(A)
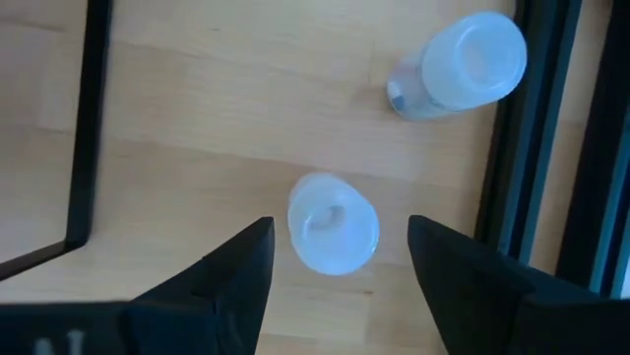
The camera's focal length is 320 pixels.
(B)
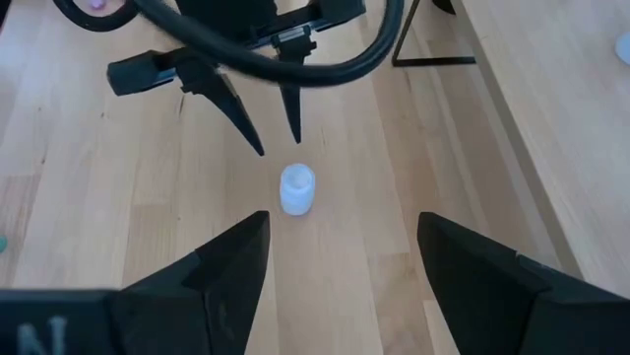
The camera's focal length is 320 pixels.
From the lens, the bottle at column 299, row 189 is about 28 cm away.
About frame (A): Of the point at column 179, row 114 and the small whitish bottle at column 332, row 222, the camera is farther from the point at column 179, row 114.
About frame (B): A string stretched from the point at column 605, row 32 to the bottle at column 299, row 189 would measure 30 cm.
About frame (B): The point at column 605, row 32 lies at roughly 27 cm from the camera.
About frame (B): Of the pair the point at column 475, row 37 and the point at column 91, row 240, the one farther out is the point at column 91, row 240.
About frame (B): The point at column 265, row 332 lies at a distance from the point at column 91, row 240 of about 19 cm.
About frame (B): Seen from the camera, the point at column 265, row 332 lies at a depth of 29 cm.
